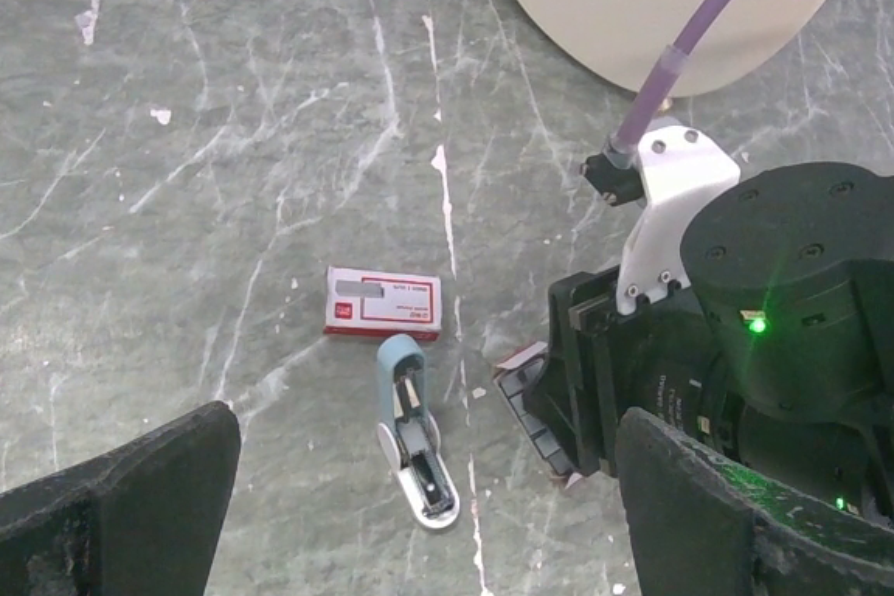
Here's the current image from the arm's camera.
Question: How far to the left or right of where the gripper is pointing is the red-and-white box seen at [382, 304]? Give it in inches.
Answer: left: 1.4

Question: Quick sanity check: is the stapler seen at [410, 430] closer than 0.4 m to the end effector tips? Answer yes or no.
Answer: yes

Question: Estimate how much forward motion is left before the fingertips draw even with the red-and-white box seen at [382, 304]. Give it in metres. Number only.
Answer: 0.185

